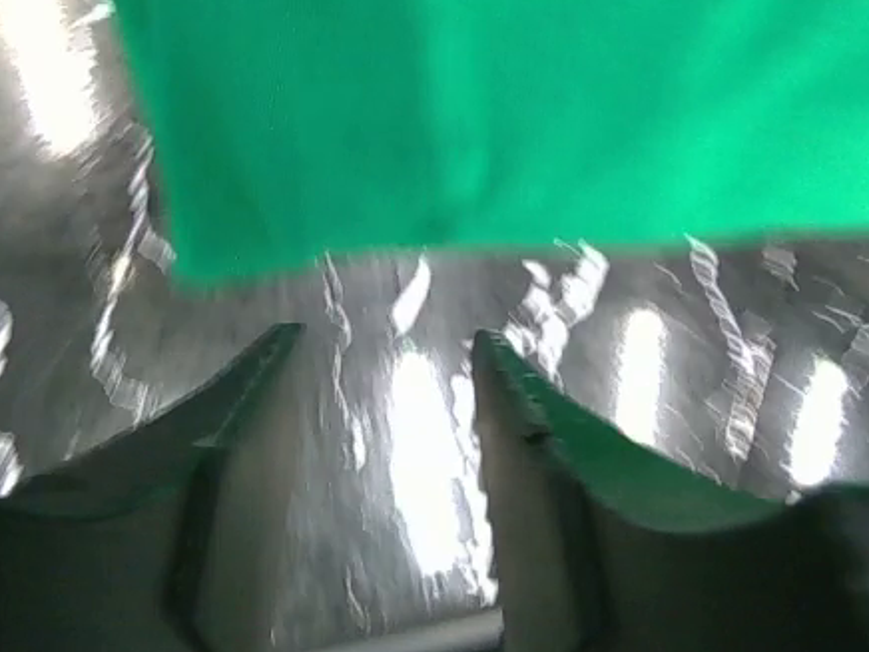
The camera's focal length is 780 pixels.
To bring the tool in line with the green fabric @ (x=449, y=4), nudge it right.
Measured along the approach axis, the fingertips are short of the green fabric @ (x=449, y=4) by 2.0 in.
